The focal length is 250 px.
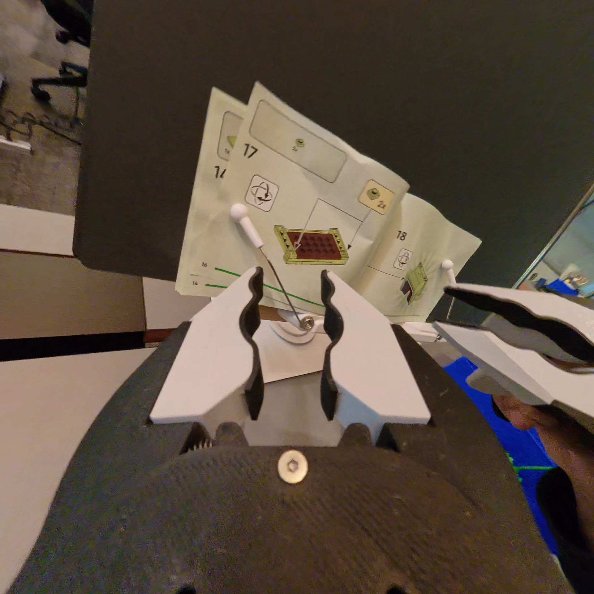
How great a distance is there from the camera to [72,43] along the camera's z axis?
184.4cm

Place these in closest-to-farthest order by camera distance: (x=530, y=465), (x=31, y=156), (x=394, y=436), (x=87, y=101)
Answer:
1. (x=394, y=436)
2. (x=87, y=101)
3. (x=530, y=465)
4. (x=31, y=156)

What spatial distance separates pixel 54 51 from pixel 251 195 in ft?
8.95

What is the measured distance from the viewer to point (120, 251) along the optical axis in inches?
4.62

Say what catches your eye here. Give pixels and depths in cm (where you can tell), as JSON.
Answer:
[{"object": "large matte black upright board", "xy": [321, 80], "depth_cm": 11.7}, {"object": "white wire-armed stand", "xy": [246, 225]}]

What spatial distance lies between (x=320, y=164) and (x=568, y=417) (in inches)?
7.28

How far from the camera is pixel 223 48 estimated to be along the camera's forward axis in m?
0.10

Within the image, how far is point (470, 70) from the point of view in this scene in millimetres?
149

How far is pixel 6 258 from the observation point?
0.23 metres

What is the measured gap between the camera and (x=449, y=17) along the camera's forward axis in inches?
5.05

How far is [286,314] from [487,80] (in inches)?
7.77

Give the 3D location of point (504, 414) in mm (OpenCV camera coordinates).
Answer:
(169, 96, 203)

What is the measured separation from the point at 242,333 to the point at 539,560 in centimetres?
8.2

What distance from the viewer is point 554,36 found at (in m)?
0.16

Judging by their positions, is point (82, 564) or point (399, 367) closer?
point (82, 564)

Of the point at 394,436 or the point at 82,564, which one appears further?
the point at 394,436

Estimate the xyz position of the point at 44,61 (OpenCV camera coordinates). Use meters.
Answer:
(-1.562, -1.457, 1.543)

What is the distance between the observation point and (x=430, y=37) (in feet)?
0.42
